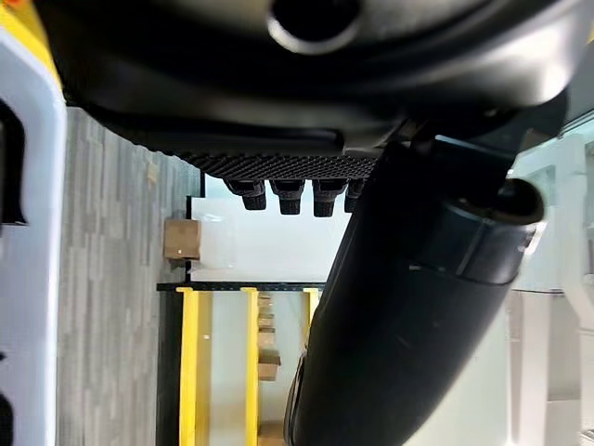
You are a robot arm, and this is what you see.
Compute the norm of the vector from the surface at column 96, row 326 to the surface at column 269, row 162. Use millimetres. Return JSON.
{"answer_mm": 1407}

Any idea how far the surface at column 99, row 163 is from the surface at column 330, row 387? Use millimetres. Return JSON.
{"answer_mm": 1426}

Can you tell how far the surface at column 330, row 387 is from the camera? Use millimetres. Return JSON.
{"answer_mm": 76}

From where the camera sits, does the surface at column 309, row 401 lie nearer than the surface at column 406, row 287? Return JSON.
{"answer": false}

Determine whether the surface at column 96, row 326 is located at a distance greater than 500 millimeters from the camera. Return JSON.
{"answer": true}

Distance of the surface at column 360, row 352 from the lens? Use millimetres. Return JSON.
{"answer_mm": 69}

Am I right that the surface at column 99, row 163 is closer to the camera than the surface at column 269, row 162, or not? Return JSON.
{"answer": false}

